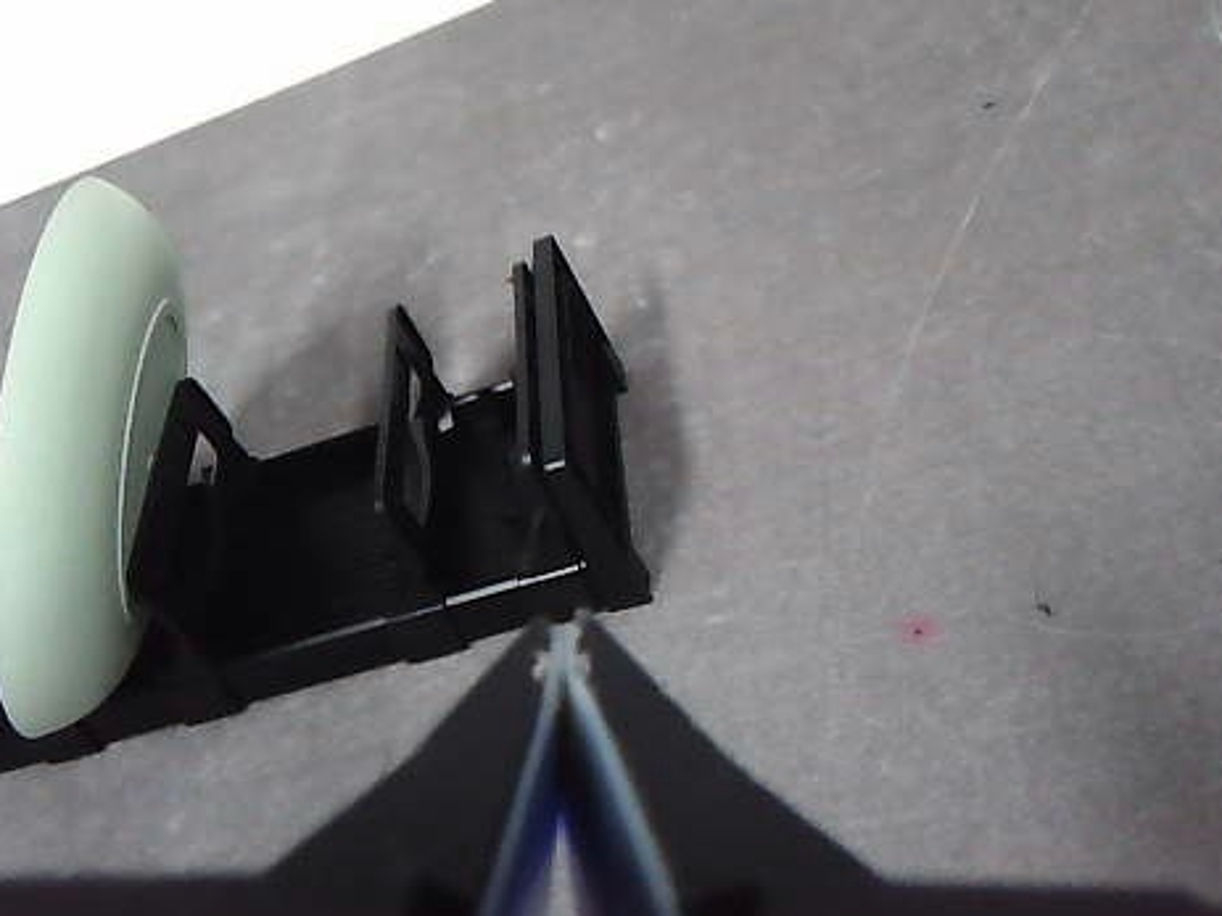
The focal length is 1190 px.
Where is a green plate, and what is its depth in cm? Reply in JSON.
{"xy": [85, 450], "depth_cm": 35.7}
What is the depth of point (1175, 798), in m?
0.31
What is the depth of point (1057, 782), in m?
0.33
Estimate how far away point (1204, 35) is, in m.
0.49
